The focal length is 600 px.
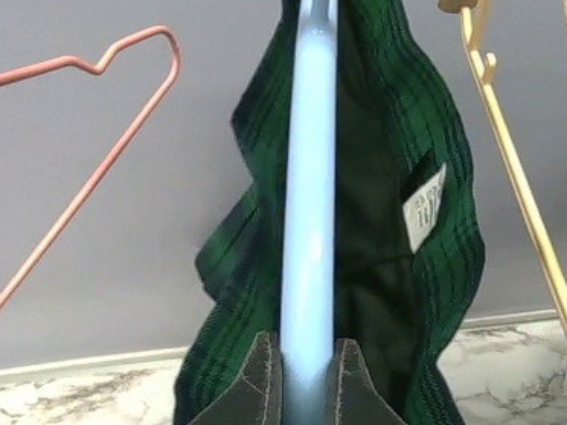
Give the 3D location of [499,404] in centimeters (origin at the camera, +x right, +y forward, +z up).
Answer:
(23.9, 62.4, -21.2)

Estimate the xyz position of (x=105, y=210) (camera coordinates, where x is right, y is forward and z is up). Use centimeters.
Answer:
(-16.5, 58.0, 0.0)

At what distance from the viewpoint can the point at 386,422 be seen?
87mm

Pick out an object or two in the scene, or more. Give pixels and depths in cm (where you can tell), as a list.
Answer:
- light blue hanger (308,180)
- dark green plaid skirt (439,233): 20.8 cm

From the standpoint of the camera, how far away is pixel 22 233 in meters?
0.59

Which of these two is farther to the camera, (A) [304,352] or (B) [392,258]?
(B) [392,258]

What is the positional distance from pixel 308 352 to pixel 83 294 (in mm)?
575

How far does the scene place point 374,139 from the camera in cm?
21.1

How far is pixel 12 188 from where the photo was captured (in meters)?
0.56

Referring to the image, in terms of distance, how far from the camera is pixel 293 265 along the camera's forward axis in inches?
5.50

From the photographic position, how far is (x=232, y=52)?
485 mm

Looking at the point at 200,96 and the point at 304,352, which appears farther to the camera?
the point at 200,96

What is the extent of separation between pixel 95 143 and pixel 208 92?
10.9 centimetres

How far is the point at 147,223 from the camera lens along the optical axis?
0.59 m

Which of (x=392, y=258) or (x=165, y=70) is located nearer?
(x=392, y=258)

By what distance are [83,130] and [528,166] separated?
0.41 m

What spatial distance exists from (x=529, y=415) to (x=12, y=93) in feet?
1.91

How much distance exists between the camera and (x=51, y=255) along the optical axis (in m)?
0.61
